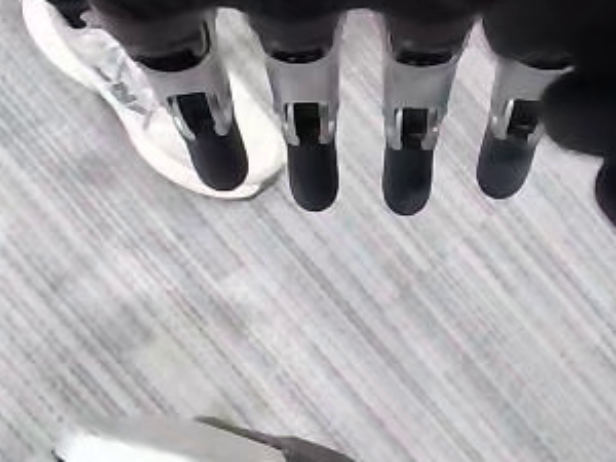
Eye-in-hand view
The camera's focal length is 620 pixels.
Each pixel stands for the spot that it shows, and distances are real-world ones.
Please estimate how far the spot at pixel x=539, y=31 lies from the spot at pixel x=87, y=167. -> about 597 millimeters
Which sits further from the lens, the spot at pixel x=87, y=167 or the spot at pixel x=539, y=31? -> the spot at pixel x=87, y=167
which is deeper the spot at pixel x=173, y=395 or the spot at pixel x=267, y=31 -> the spot at pixel x=173, y=395
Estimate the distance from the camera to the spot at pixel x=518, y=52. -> about 74 millimeters
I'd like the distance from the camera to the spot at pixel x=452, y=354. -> about 591 millimeters
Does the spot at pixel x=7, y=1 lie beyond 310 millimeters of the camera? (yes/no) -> yes
